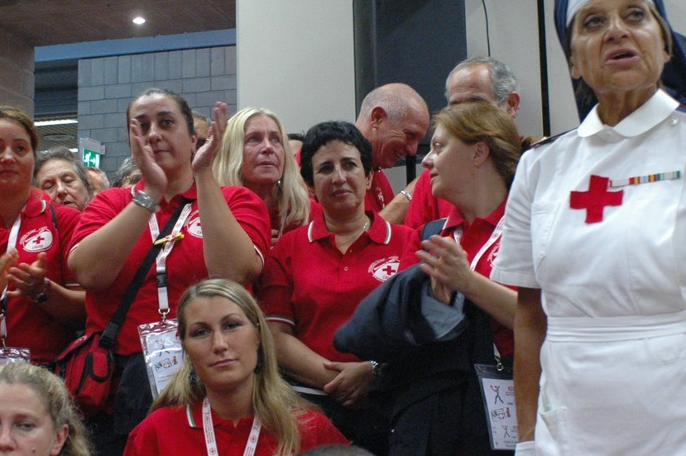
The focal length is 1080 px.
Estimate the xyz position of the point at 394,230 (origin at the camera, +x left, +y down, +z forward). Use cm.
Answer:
(-15, 1, 324)

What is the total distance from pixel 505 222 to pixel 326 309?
90cm

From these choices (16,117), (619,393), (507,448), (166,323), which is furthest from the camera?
(16,117)

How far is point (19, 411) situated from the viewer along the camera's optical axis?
251 centimetres

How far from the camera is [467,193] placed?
2.84 m

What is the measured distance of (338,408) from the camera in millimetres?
2991

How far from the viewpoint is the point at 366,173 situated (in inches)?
136

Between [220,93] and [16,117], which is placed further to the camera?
[220,93]

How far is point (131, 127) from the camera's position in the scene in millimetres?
3216

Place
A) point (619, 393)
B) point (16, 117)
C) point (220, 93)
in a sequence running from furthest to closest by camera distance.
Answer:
1. point (220, 93)
2. point (16, 117)
3. point (619, 393)

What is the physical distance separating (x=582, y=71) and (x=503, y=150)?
2.47 feet

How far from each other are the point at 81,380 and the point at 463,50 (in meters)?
3.15

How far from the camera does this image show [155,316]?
302 centimetres

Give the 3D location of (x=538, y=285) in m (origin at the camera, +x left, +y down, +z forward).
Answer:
(-0.39, 0.12, 2.20)

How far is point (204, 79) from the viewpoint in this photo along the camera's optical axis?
8.70 metres

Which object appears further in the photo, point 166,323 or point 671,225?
point 166,323

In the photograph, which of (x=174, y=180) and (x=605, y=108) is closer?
(x=605, y=108)

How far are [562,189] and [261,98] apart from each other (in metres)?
4.09

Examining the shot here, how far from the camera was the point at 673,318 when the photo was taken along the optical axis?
6.30ft

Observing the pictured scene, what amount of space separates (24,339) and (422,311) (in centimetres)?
134

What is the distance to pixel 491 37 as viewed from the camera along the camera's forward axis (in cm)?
587

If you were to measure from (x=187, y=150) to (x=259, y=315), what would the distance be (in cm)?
67

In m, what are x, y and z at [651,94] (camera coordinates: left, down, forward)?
(-0.58, -0.25, 2.08)
